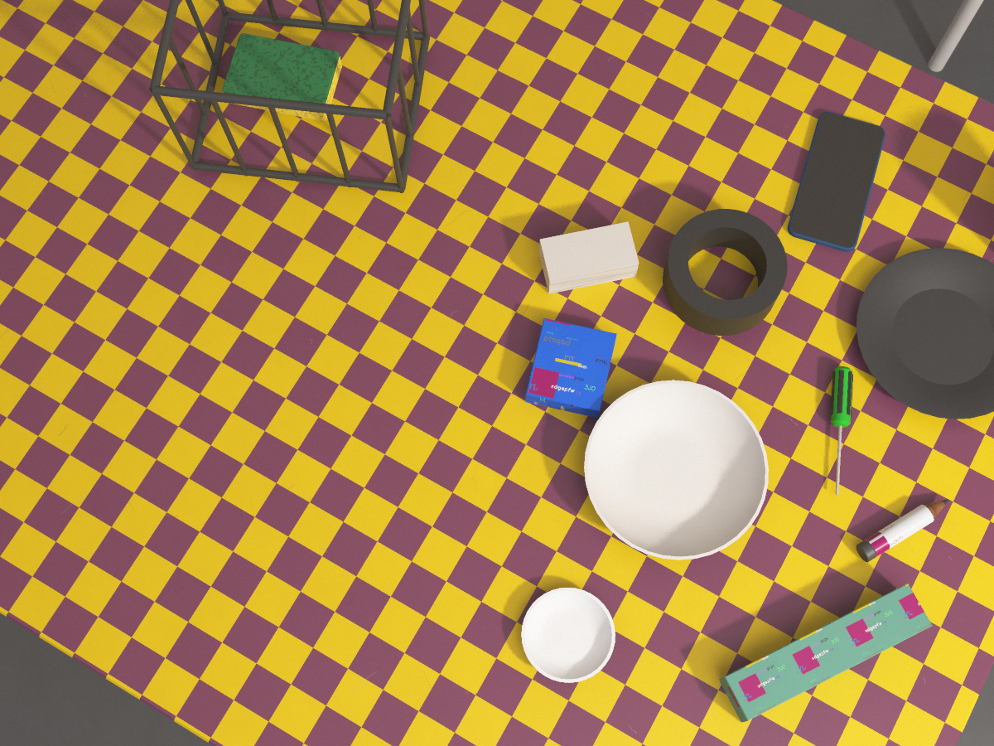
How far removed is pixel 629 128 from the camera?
4.427 feet

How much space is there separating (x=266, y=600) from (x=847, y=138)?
74.7cm

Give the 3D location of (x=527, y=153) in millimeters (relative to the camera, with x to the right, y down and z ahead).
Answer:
(31, -228, 1343)

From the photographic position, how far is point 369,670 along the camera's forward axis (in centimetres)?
118.7

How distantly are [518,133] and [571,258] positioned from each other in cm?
16.8

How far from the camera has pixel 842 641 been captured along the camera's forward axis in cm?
115.4

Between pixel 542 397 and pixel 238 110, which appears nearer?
pixel 542 397

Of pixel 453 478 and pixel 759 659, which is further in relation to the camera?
pixel 453 478

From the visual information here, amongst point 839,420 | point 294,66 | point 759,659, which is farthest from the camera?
point 294,66

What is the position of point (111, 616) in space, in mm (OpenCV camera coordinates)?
(-361, 227, 1206)

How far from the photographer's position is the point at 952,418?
4.045 ft

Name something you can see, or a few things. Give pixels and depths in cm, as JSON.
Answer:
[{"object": "box", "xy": [824, 653], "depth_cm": 115.1}, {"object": "marker", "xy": [899, 530], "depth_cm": 120.0}]

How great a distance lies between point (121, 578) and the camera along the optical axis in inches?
47.89

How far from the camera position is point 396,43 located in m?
1.198

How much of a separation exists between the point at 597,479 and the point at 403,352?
23.2cm

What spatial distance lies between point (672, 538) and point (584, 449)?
0.120 m

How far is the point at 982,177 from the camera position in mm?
1326

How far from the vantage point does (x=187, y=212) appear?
132.9 cm
